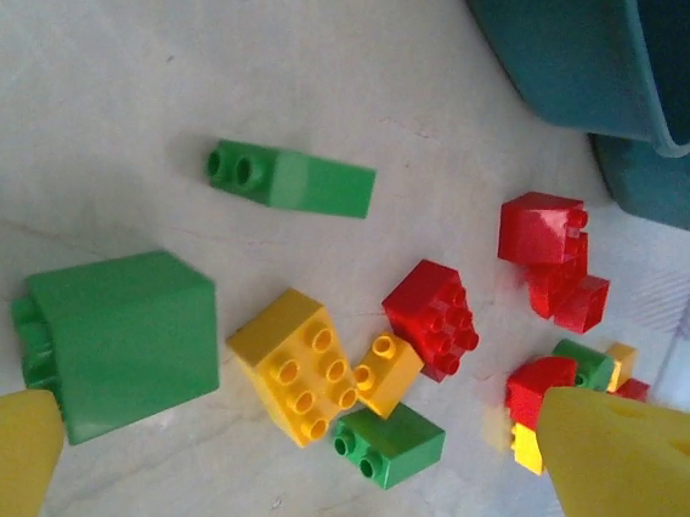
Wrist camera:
If the wrist camera were aimed at the yellow brick near (x=295, y=367), which way should it pan to aim at the big green brick near (x=125, y=335), right or left? -> left
Using a heat-style depth colormap where near is light and far is dark, would the big green brick near (x=125, y=335) or the yellow brick near (x=295, y=367) be the lighter patch? Answer the big green brick near (x=125, y=335) or the yellow brick near (x=295, y=367). -> the big green brick
After exchanging the positions of the yellow brick near (x=295, y=367) and the big green brick near (x=125, y=335), would the camera see the big green brick near (x=125, y=335) as the nearer of the two? -> no
Which way, left or right in the camera's view, would the yellow brick near (x=295, y=367) move if kicked on the side turned away from the big green brick near (x=125, y=335)? -> left
